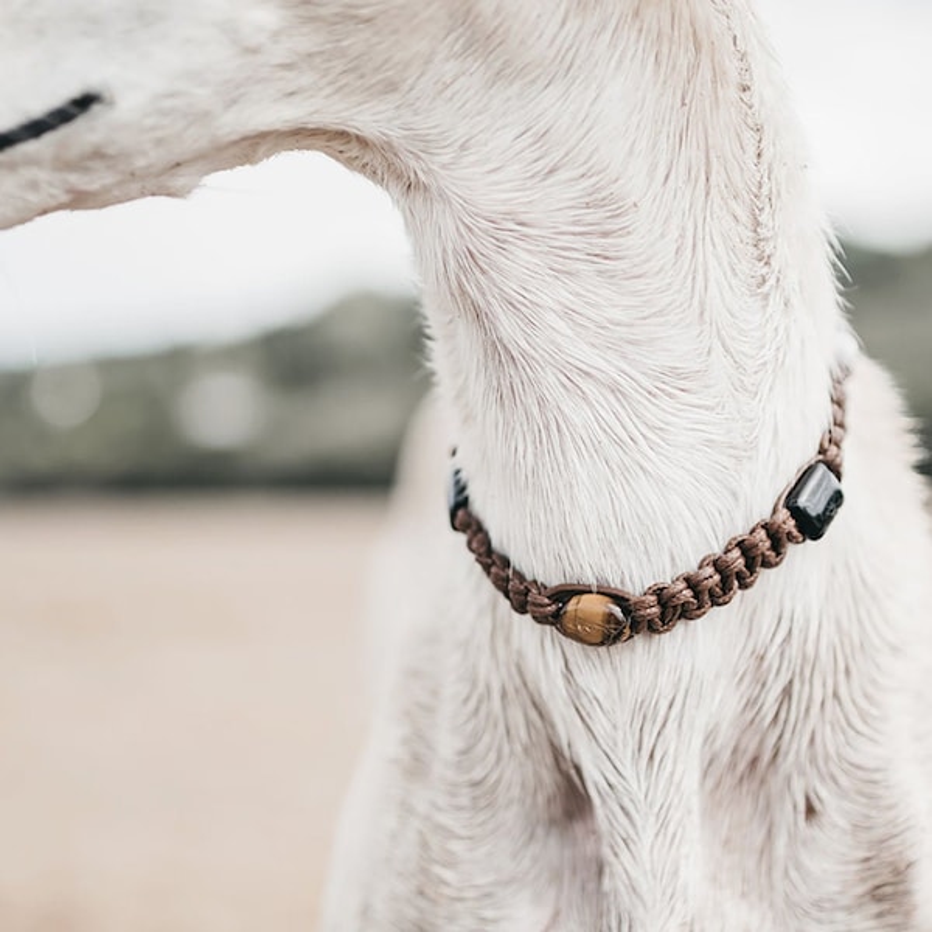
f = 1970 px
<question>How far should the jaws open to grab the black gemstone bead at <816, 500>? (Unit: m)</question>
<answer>Maybe 0.014 meters.</answer>
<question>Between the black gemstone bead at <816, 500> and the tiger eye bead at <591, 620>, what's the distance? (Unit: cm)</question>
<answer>Just about 6.7 centimeters.</answer>
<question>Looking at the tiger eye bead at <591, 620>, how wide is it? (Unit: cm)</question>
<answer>1.3 centimeters, roughly.</answer>
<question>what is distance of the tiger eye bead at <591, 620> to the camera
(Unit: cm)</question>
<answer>It's about 48.8 centimeters away.</answer>
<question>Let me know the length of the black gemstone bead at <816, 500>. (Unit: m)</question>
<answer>Roughly 0.019 meters.</answer>
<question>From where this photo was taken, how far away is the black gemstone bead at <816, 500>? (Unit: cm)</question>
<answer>Approximately 50.3 centimeters.</answer>
